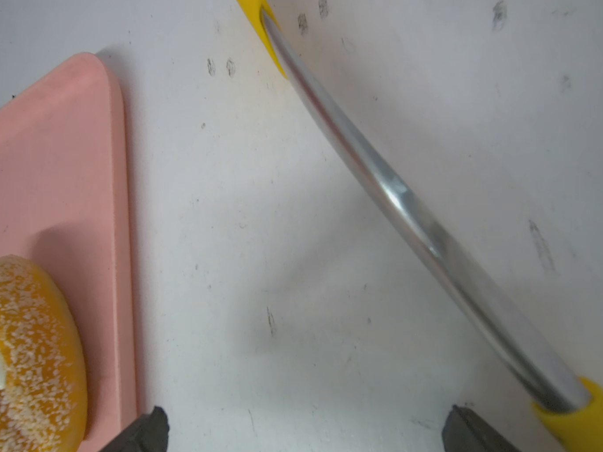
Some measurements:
In photo terms, if a rope tied to the pink tray located at (x=22, y=161) is pulled rightwards, does the pink tray located at (x=22, y=161) move toward the centre or away from the centre?
(A) away from the centre (B) toward the centre
=> (B) toward the centre
Which way does the pink tray located at (x=22, y=161) travel if it's shoved inward, toward the photo's middle, left or right?
(A) right (B) left
=> (A) right
